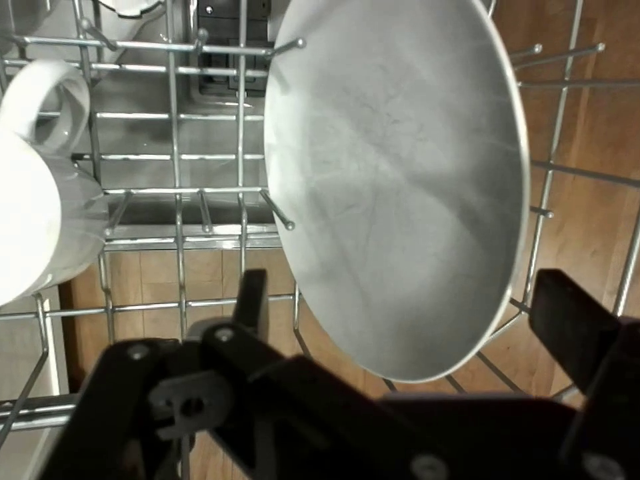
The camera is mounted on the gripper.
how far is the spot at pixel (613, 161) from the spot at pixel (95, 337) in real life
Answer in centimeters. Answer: 116.4 cm.
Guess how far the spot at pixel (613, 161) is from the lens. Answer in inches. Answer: 43.5 in.
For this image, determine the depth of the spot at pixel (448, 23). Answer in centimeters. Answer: 16.7 cm.
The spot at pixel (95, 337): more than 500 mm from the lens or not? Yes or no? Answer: Yes.
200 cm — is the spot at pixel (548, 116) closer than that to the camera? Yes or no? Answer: Yes.
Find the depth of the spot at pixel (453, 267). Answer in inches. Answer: 7.7 in.
